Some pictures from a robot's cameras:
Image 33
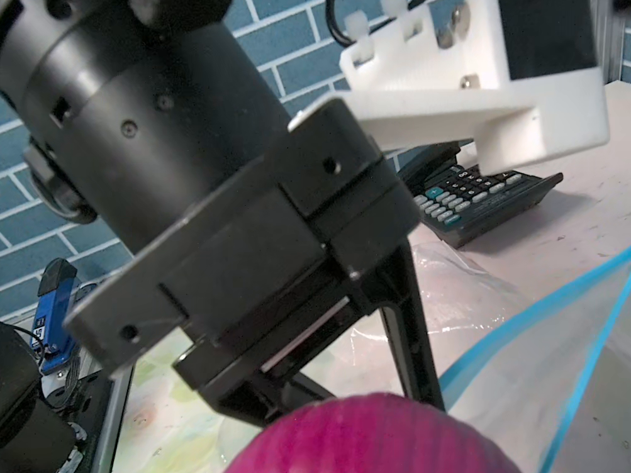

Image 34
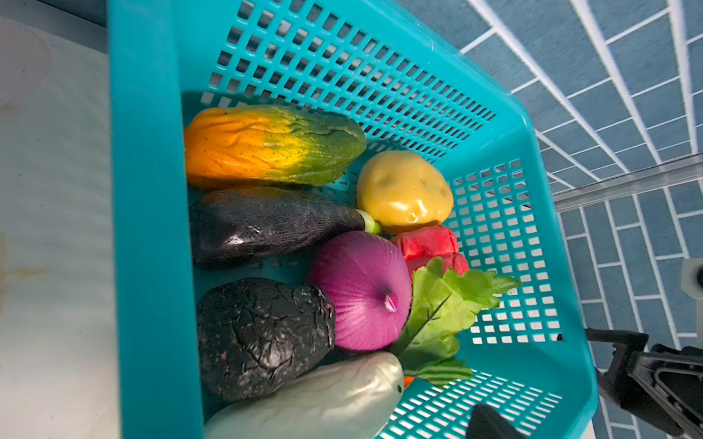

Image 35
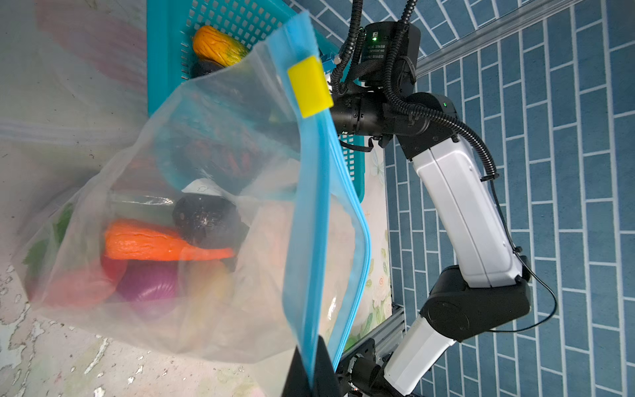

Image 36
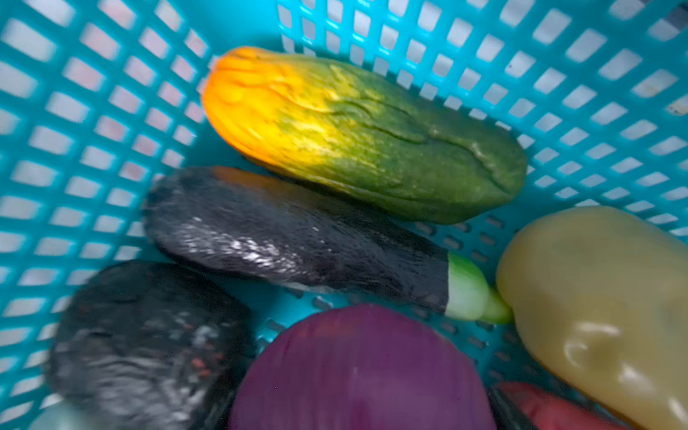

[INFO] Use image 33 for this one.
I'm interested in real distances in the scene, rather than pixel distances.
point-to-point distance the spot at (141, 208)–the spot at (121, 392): 16 inches
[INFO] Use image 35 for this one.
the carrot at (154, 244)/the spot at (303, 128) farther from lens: the carrot at (154, 244)
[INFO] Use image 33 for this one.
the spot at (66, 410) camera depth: 17 inches
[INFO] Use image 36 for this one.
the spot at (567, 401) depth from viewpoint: 4 inches
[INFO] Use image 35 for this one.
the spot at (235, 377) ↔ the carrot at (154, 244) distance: 10 inches
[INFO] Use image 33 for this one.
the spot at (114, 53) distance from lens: 4 inches
